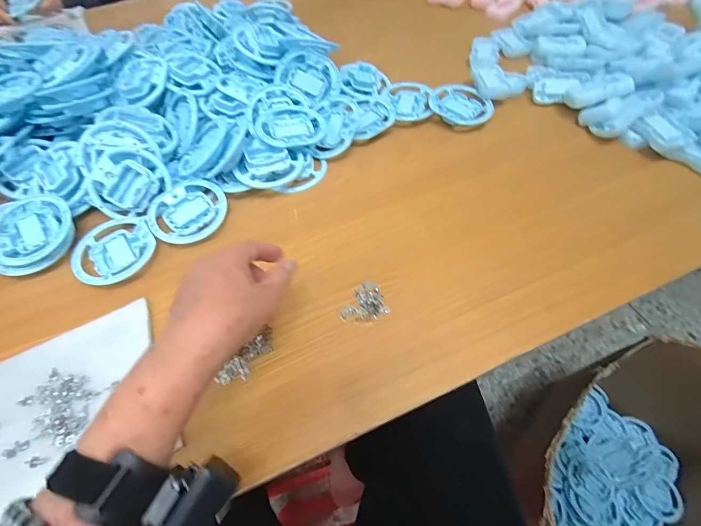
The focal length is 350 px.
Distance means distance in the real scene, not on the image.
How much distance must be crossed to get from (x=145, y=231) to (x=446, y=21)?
820 millimetres

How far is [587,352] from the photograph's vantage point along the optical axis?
3.654 ft

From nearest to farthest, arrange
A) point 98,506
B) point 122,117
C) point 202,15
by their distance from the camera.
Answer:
point 98,506
point 122,117
point 202,15

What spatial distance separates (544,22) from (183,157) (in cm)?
74.2

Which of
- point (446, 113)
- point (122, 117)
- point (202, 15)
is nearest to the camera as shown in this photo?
point (122, 117)

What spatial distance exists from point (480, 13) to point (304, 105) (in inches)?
21.11

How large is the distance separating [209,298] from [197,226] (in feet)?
0.846

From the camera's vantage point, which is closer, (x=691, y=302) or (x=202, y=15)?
(x=202, y=15)

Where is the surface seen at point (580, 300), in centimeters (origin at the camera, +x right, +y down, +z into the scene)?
(28.1, 4.5, 42.2)

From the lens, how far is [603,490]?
84.4cm

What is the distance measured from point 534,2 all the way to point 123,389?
3.395 ft

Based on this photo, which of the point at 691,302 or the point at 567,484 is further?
the point at 691,302

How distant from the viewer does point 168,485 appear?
0.224 m

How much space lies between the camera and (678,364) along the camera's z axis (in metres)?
0.728

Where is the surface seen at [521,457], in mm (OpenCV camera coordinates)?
(497, 566, 1004)

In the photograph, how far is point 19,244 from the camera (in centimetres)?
46.4

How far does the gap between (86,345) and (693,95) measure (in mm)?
889

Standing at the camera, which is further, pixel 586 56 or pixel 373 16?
pixel 373 16

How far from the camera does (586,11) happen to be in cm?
68.7

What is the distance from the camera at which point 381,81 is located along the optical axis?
653mm

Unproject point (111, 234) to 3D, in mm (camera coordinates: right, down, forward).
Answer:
(-332, -40, 480)

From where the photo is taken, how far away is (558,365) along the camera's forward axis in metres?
1.110

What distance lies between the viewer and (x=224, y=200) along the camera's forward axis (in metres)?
0.494
